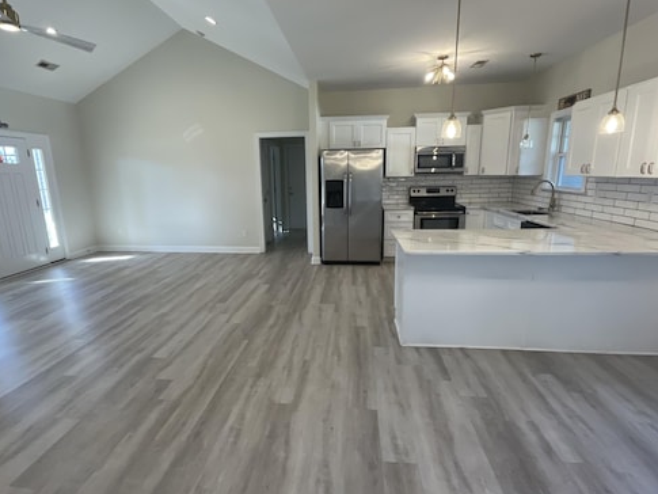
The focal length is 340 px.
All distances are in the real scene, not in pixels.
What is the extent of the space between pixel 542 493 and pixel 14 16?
465cm

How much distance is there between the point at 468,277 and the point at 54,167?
22.5ft

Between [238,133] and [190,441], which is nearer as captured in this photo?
[190,441]

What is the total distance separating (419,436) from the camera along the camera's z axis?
203 cm

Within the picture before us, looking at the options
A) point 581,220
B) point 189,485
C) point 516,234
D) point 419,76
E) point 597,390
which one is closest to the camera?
point 189,485

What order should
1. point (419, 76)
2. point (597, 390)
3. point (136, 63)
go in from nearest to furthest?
point (597, 390) < point (419, 76) < point (136, 63)

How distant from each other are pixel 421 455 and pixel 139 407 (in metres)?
1.82

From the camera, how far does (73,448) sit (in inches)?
74.8

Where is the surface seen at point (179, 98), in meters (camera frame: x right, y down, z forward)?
(-2.72, -2.69, 6.04)

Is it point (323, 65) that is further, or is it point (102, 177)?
point (102, 177)

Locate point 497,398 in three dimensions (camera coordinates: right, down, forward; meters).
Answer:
(1.14, 1.03, 2.38)

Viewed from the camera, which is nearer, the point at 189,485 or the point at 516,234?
the point at 189,485

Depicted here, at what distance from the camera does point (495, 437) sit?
203 cm

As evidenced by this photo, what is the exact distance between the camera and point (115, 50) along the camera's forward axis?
538cm

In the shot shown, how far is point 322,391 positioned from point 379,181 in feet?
11.9

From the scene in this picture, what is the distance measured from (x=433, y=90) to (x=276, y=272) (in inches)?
156

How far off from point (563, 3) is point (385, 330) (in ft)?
10.2

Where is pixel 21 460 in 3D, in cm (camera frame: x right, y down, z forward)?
(-172, 119, 181)

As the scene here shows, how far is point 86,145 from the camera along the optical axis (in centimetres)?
637

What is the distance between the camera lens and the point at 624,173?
10.3 feet

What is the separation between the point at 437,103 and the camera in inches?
228

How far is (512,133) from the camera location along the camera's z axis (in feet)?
16.6

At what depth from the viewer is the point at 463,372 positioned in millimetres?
2679
